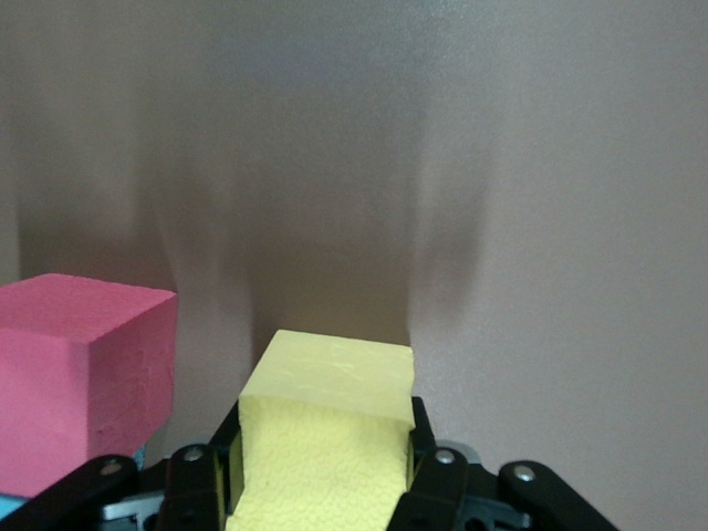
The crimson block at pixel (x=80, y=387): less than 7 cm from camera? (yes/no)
no
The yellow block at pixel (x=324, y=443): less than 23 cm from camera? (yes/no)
yes
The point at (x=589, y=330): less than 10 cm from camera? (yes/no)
no
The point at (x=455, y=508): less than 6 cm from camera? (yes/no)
no
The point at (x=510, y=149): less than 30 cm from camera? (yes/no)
yes
